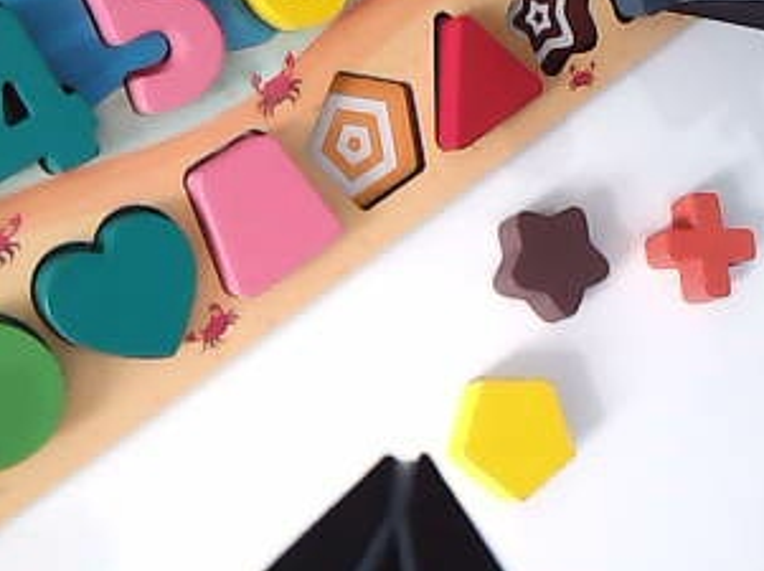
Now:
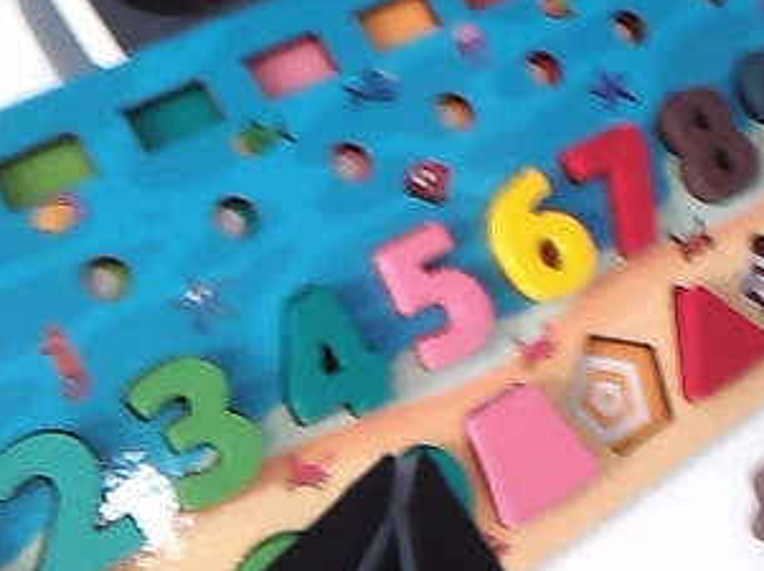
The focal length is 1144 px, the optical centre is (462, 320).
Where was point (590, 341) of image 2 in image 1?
[338, 78]
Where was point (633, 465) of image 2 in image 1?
[377, 221]
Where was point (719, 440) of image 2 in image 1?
[469, 191]
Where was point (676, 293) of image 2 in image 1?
[439, 22]
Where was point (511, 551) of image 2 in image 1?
[238, 324]
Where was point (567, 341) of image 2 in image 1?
[312, 78]
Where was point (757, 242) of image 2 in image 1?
out of view
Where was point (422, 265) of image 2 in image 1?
out of view
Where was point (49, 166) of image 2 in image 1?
out of view
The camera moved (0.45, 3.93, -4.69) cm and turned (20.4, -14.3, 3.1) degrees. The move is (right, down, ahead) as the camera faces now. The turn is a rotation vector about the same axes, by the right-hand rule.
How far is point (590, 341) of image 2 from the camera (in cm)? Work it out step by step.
In image 1: (338, 78)
Lens distortion: small
Without the rotation = (338, 78) rotated by (-20.4, 14.3, -3.1) degrees = (626, 491)
Disparity in y = 491 − 341 = 150 px
Pixels from centre = 491 − 320 = 171 px
Depth = (focal length × move down − pixels from centre × move ahead) ÷ disparity = (1144 × 3.93 − 171 × (-4.69)) ÷ 150 = (4495.92 − (-801.99)) ÷ 150 = 5297.91 ÷ 150 = 35.3 cm
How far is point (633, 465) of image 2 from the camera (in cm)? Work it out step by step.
In image 1: (377, 221)
Lens distortion: small
Without the rotation = (377, 221) rotated by (-20.4, 14.3, -3.1) degrees = (676, 637)
Disparity in y = 637 − 465 = 172 px
Pixels from centre = 637 − 320 = 317 px
Depth = (focal length × move down − pixels from centre × move ahead) ÷ disparity = (1144 × 3.93 − 317 × (-4.69)) ÷ 172 = (4495.92 − (-1486.73)) ÷ 172 = 5982.65 ÷ 172 = 34.8 cm
